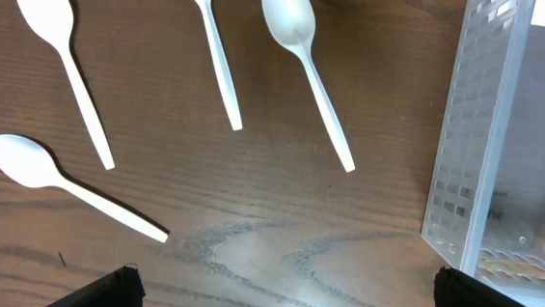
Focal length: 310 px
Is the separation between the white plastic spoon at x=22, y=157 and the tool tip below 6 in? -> No.
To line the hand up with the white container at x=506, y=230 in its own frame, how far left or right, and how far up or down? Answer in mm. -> 196 mm to the right / 92 mm down.
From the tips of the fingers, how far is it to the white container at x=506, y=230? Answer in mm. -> 266 mm.
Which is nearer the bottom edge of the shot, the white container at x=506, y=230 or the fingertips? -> The fingertips.
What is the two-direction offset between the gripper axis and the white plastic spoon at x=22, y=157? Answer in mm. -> 222 mm to the left / 31 mm down.
